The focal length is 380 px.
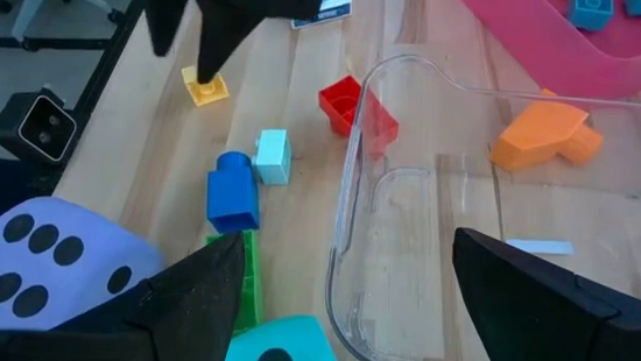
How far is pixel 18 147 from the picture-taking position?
0.973 feet

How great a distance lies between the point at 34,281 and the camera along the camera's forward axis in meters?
0.200

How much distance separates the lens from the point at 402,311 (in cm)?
25.2

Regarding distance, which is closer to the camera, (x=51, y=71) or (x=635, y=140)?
(x=635, y=140)

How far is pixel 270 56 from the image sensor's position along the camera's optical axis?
383mm

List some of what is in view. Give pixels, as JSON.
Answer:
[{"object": "clear container", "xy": [417, 247]}]

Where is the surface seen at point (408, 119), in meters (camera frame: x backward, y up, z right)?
(-0.281, 0.045, 0.065)

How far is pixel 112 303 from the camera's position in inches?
2.59

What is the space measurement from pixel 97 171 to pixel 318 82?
0.212 metres

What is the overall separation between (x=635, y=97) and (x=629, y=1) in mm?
114

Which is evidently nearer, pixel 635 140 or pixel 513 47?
pixel 635 140

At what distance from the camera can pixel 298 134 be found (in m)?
0.331

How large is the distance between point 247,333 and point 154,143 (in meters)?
0.221

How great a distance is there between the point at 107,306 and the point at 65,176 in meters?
0.321

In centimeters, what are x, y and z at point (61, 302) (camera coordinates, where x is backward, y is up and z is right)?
(-19.3, -6.3, -13.4)

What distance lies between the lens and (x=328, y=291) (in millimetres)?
157

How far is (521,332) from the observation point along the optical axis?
0.076 m

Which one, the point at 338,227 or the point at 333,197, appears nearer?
the point at 338,227
